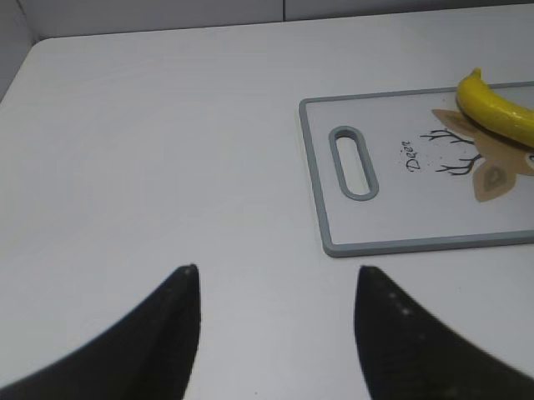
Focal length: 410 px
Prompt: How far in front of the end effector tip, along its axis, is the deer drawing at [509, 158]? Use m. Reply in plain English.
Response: Only counting the approach direction, the deer drawing at [509, 158] is forward of the fingertip plane by 0.325 metres.

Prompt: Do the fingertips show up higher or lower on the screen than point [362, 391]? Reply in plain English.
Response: In the 2D image, the fingertips appear higher than point [362, 391].

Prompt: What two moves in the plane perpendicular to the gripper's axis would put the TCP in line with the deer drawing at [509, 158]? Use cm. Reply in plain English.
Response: To center the deer drawing at [509, 158] on the tool axis, the gripper moves 25.3 centimetres right and 5.3 centimetres down.

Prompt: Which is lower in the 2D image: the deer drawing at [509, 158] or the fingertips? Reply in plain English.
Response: In the 2D image, the fingertips appear lower than the deer drawing at [509, 158].

